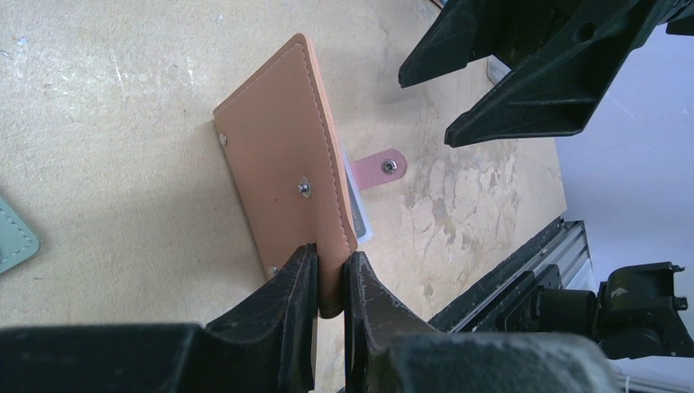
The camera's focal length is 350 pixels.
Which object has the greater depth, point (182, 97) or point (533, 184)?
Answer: point (533, 184)
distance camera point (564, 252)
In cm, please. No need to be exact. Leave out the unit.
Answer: 57
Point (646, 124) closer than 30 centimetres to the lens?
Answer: nope
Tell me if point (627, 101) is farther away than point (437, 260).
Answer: yep
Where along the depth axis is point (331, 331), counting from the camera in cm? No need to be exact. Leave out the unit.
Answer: 23
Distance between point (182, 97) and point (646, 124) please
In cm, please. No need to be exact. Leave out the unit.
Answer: 68
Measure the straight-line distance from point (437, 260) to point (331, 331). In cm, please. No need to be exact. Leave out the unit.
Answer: 13
